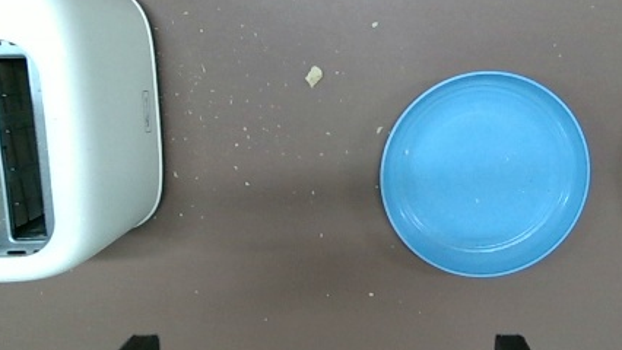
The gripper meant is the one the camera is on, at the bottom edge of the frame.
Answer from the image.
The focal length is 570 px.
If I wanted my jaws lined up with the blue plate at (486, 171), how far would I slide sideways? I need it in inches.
5.0 right
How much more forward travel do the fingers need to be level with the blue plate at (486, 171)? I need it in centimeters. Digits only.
38.7
